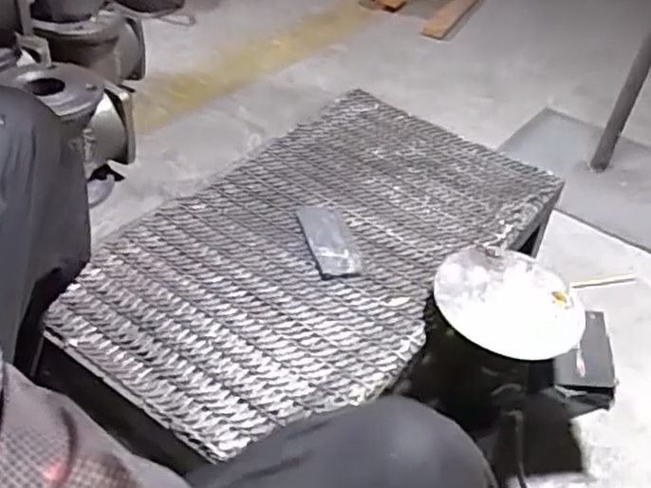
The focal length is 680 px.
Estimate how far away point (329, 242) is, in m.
0.87
